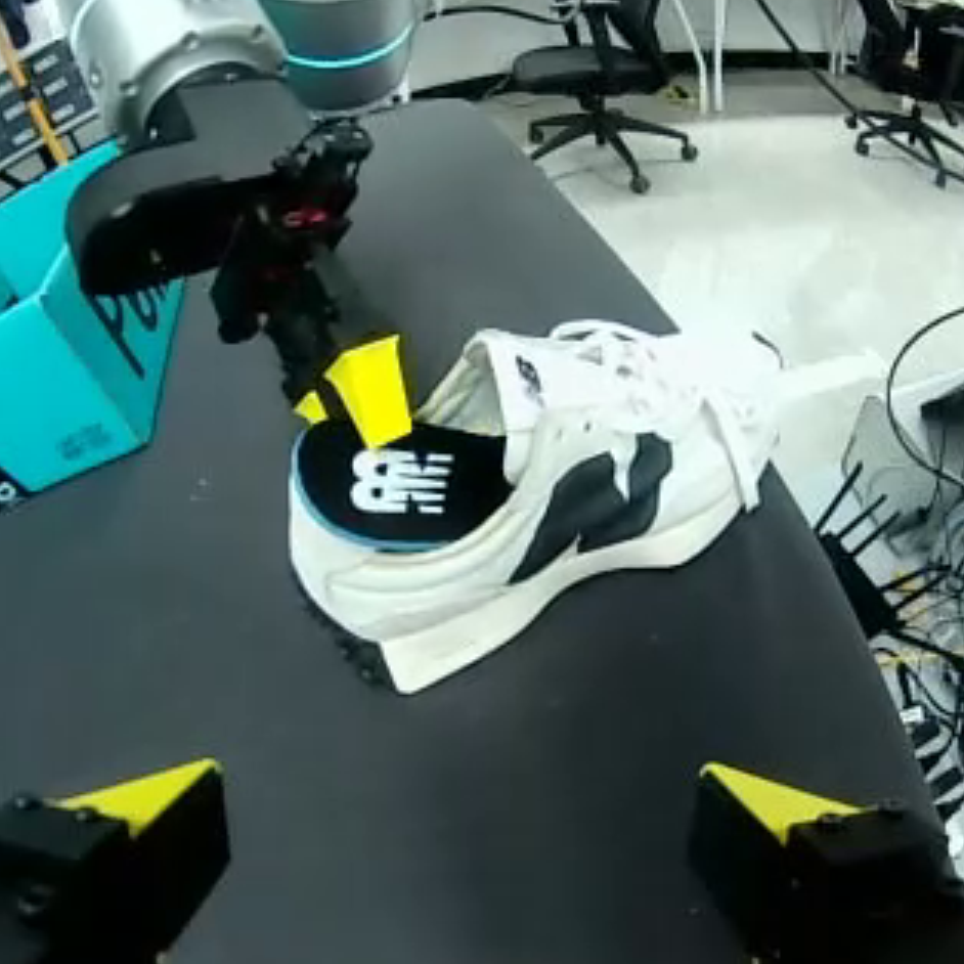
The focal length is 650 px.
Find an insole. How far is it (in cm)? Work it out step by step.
Location: (419, 489)
Endpoints: (300, 479), (508, 493)
Span in pixels = √((508 − 300)² + (493 − 479)²) = 208 px
Real span ≈ 8.7 cm
Distance from the camera = focal length × real span ÷ span in pixels = 650 × 8.7 ÷ 208 = 27.2 cm
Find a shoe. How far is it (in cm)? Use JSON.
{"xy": [597, 449], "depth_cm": 27.4}
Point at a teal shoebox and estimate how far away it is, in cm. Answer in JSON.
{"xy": [10, 382], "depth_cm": 37.5}
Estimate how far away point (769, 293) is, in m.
1.542
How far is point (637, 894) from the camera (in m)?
0.245
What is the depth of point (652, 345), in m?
0.300
